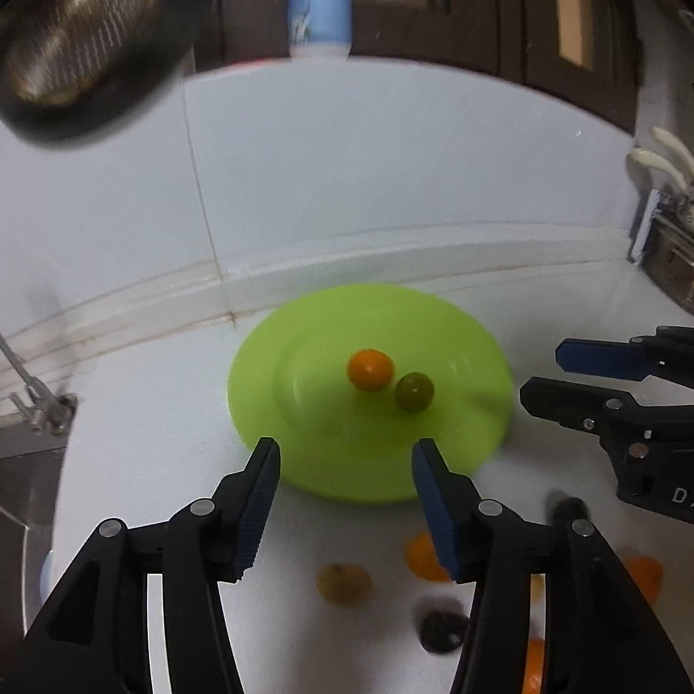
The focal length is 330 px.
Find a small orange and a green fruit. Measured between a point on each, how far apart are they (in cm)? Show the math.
Small orange: at (369, 367), depth ≈ 22.5 cm
Green fruit: at (413, 391), depth ≈ 21.7 cm
Difference across the image ≈ 3.4 cm
Depth difference = 22.5 - 21.7 = 0.8 cm
Distance = √(difference across the image² + depth difference²) = √(3.4² + 0.8²) = 3.5 cm
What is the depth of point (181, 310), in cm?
30.4
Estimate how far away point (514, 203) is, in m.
0.336
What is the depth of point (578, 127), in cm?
26.5
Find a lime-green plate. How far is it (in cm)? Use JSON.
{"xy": [345, 439], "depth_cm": 21.6}
